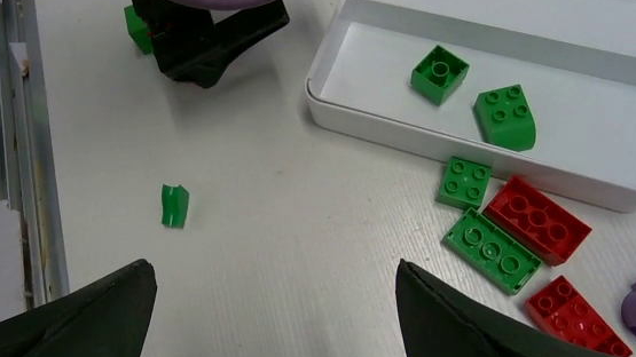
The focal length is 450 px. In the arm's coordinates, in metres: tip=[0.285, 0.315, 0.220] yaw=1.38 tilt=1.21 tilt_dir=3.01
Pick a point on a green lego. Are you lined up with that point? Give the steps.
Green lego: pixel (474, 238)
Going straight down, the gripper lands at: (323, 326)
Offset right in the picture ~ 0.115 m
Offset up in the picture ~ 0.064 m
Picture right, in the arm's axes = (cos(yaw), sin(yaw)) = (cos(1.38), sin(1.38)) = (0.190, 0.982)
Picture up, in the arm's axes = (-sin(yaw), cos(yaw)) = (-0.982, 0.190)
Move = offset right * picture right + offset up * picture up = 0.115 * (0.190, 0.982) + 0.064 * (-0.982, 0.190) = (-0.041, 0.125) m
New position = tip + move = (0.285, 0.315) + (-0.041, 0.125) = (0.244, 0.440) m
Distance to move = sqrt((-0.041)**2 + 0.125**2) = 0.132 m
Lined up (within 0.02 m)? 0.132 >= 0.02, so no
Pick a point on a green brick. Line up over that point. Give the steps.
Green brick: pixel (465, 181)
Going straight down, the gripper lands at: (323, 326)
Offset right in the picture ~ 0.110 m
Offset up in the picture ~ 0.105 m
Picture right, in the arm's axes = (cos(yaw), sin(yaw)) = (cos(1.38), sin(1.38)) = (0.190, 0.982)
Picture up, in the arm's axes = (-sin(yaw), cos(yaw)) = (-0.982, 0.190)
Move = offset right * picture right + offset up * picture up = 0.110 * (0.190, 0.982) + 0.105 * (-0.982, 0.190) = (-0.082, 0.128) m
New position = tip + move = (0.285, 0.315) + (-0.082, 0.128) = (0.203, 0.443) m
Distance to move = sqrt((-0.082)**2 + 0.128**2) = 0.152 m
Lined up before moving (within 0.02 m)? 0.152 >= 0.02, so no
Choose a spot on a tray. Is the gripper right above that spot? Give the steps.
Tray: pixel (562, 32)
Going straight down, the gripper lands at: (323, 326)
Offset right in the picture ~ 0.203 m
Offset up in the picture ~ 0.237 m
Picture right, in the arm's axes = (cos(yaw), sin(yaw)) = (cos(1.38), sin(1.38)) = (0.190, 0.982)
Picture up, in the arm's axes = (-sin(yaw), cos(yaw)) = (-0.982, 0.190)
Move = offset right * picture right + offset up * picture up = 0.203 * (0.190, 0.982) + 0.237 * (-0.982, 0.190) = (-0.194, 0.244) m
New position = tip + move = (0.285, 0.315) + (-0.194, 0.244) = (0.091, 0.559) m
Distance to move = sqrt((-0.194)**2 + 0.244**2) = 0.312 m
Lined up (within 0.02 m)? 0.312 >= 0.02, so no
